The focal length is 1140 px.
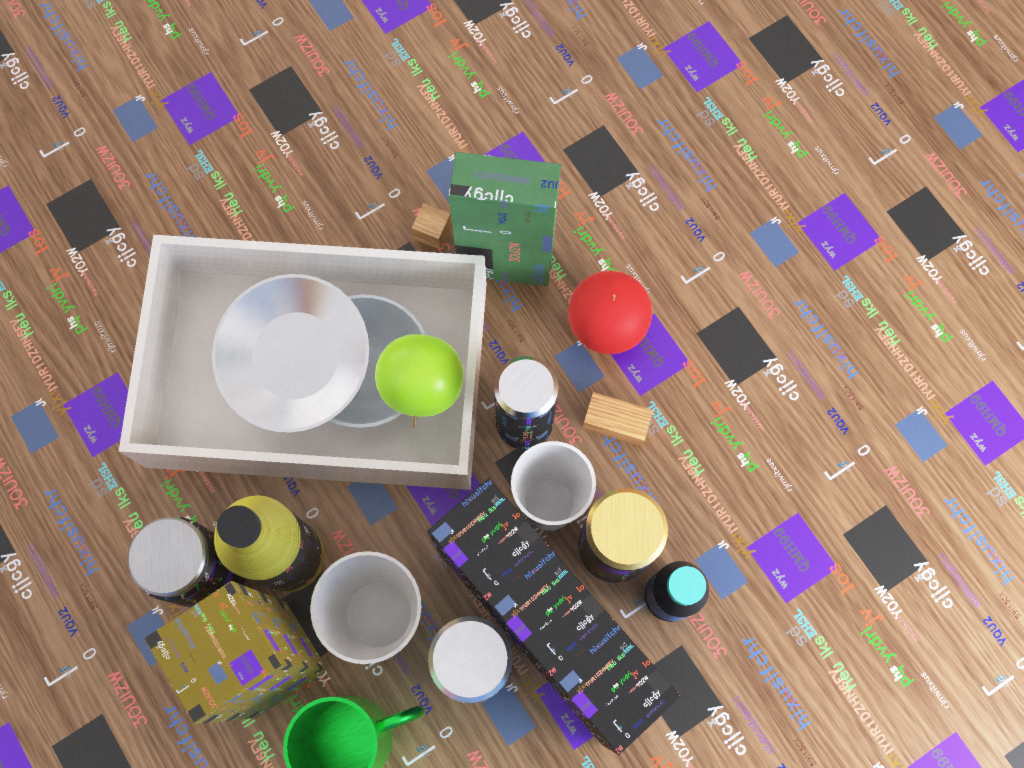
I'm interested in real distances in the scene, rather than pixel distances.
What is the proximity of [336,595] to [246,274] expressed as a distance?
0.33m

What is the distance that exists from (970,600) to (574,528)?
0.36 meters

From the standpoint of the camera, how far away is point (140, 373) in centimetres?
99.8

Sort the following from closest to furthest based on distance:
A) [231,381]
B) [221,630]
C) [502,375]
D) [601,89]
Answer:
[221,630] → [502,375] → [231,381] → [601,89]

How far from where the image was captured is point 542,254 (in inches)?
40.10

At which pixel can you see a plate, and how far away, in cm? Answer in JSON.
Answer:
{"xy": [290, 353], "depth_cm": 102.2}

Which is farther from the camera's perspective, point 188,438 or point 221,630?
point 188,438

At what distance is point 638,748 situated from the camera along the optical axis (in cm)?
98.7

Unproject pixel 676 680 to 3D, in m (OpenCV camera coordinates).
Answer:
(0.145, 0.260, 1.002)

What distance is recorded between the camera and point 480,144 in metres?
1.14

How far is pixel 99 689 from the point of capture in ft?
3.28

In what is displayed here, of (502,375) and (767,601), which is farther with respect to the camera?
(767,601)

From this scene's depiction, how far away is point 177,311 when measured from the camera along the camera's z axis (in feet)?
3.57

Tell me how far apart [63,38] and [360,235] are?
14.92 inches

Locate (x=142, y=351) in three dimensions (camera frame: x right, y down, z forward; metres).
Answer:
(-0.325, -0.029, 1.002)

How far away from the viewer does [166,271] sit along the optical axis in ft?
3.44

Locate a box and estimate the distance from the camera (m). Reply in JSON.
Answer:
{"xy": [552, 617], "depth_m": 0.856}

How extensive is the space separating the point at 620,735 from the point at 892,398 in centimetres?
43.7

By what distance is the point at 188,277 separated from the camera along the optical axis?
1096 mm
